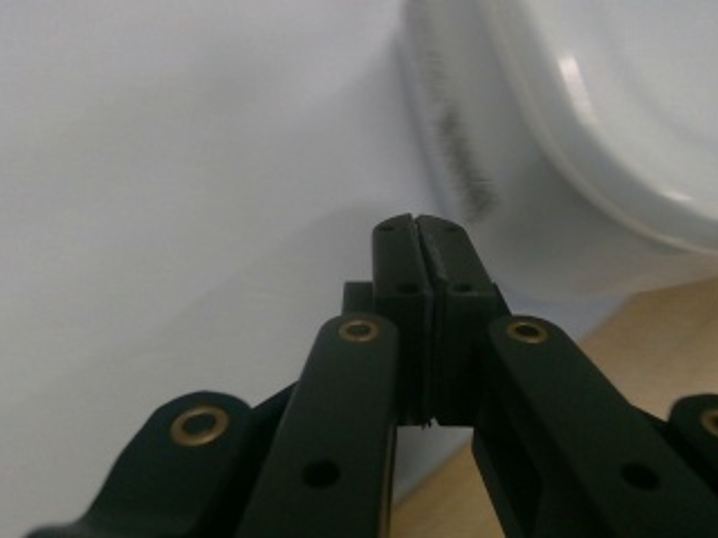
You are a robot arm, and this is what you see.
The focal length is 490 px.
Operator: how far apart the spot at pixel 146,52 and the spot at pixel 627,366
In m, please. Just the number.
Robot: 0.160
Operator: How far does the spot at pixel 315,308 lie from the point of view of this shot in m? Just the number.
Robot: 0.119
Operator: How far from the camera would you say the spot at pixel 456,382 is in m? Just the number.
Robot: 0.085
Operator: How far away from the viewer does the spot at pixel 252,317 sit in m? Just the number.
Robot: 0.116
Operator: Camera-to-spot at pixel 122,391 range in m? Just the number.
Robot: 0.108
